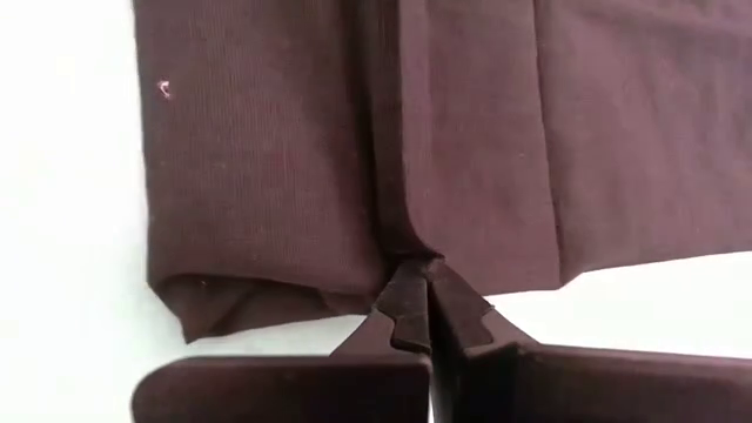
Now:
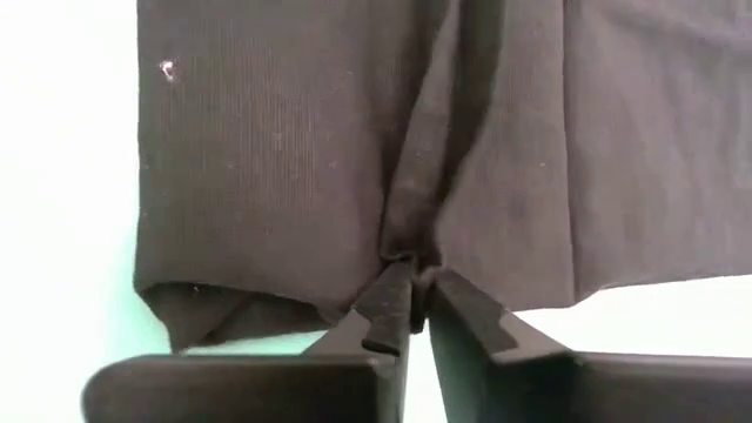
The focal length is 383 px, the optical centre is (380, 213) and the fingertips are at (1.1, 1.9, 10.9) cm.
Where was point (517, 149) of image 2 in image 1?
[496, 142]
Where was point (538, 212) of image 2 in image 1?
[521, 199]
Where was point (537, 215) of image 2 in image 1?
[521, 202]
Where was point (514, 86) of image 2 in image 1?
[488, 81]
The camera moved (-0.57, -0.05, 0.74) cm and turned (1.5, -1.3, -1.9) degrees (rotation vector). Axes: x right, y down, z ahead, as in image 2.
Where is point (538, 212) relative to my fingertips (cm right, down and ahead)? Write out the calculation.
Match in image 1: (521, 199)
Lens distortion: small
With the camera's turn undone = (521, 199) rotated by (-1.5, 1.3, 1.9) degrees = (531, 214)
Shift in x = 531 - 538 = -7 px, too small to triangulate
Estimated depth ≈ 14.7 cm
Right of the camera = (x - centre x) × depth / focal length = (538 - 380) × 14.7 / 383 = 6.1 cm
Down from the camera = (y - centre y) × depth / focal length = (212 - 213) × 14.7 / 383 = 0.0 cm
Offset = (right, down, depth) - fingertips = (6.1, 0.0, 14.7) - (1.1, 1.9, 10.9) = (5.0, -1.9, 3.8) cm
Would closing now pinch that exact spot? no
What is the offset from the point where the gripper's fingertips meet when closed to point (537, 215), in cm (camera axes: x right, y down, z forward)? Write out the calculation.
Match in image 1: (521, 202)
Lens distortion: small
With the camera's turn undone = (521, 202) rotated by (-1.5, 1.3, 1.9) degrees = (531, 217)
Shift in x = 531 - 537 = -6 px, too small to triangulate
Estimated depth ≈ 14.7 cm
Right of the camera = (x - centre x) × depth / focal length = (537 - 380) × 14.7 / 383 = 6.0 cm
Down from the camera = (y - centre y) × depth / focal length = (215 - 213) × 14.7 / 383 = 0.1 cm
Offset = (right, down, depth) - fingertips = (6.0, 0.1, 14.7) - (1.1, 1.9, 10.9) = (4.9, -1.8, 3.8) cm
Would closing now pinch that exact spot? no
